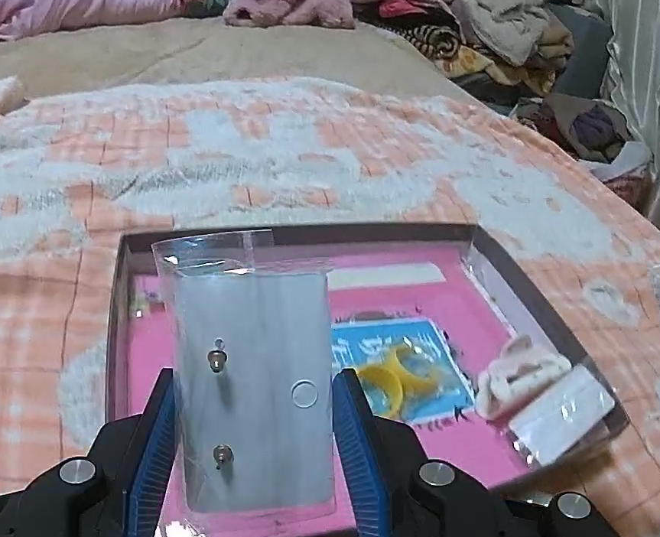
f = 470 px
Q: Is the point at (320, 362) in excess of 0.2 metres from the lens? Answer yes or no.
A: no
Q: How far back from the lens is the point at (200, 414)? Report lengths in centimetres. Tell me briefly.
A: The camera is separated from the point at (200, 414) by 10.6 centimetres.
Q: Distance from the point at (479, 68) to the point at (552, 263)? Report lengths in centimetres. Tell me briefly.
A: The point at (552, 263) and the point at (479, 68) sit about 141.6 centimetres from each other.
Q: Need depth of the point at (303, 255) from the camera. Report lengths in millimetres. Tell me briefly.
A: The z-distance from the camera to the point at (303, 255) is 368 millimetres.
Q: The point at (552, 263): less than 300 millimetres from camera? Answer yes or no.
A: no
